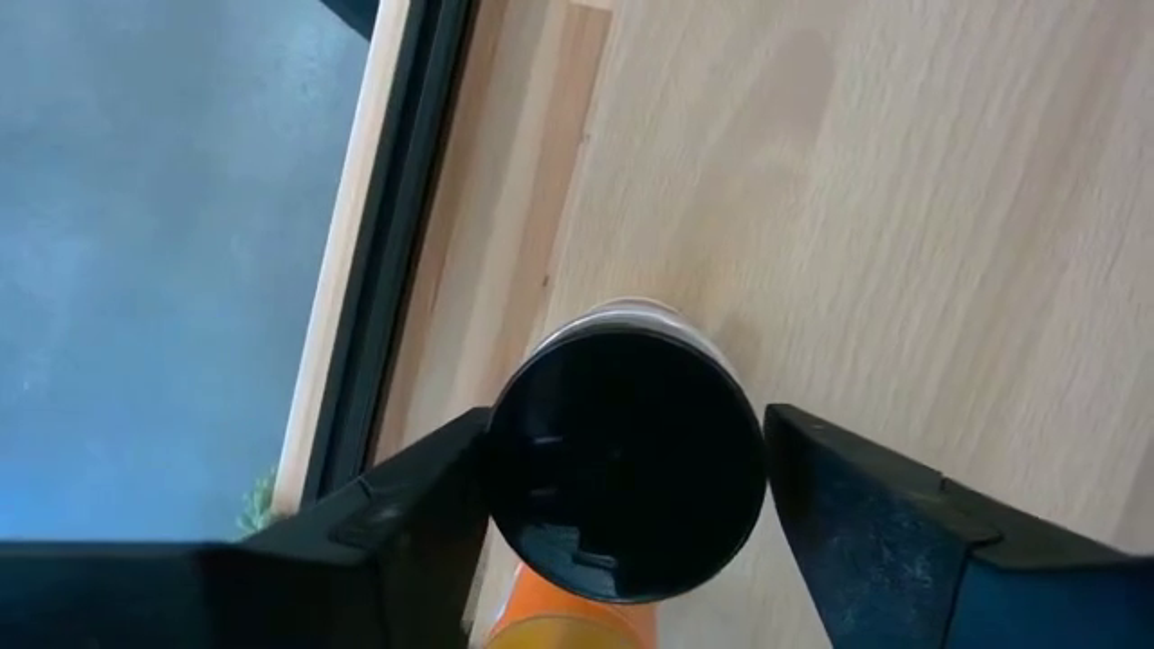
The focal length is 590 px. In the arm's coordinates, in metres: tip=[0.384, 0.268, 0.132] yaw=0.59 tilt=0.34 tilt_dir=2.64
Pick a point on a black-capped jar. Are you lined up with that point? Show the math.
Black-capped jar: at (626, 455)
Spot straight below the gripper: (634, 431)
Error right in the image: about 0.000 m
Error up in the image: about 0.001 m
Image right, in the arm's axes = (cos(yaw), sin(yaw)) = (cos(0.59), sin(0.59)) = (0.831, 0.556)
Image up, in the arm's axes = (-sin(yaw), cos(yaw)) = (-0.556, 0.831)
Move = error right * image right + error up * image up = 0.000 * (0.831, 0.556) + 0.001 * (-0.556, 0.831) = (-0.001, 0.001) m
Target = tip + move = (0.384, 0.268) + (-0.001, 0.001) = (0.383, 0.269) m
Length of the move = sqrt((-0.001)^2 + 0.001^2) = 0.001 m
Lined up (within 0.02 m)? 0.001 < 0.02, so yes
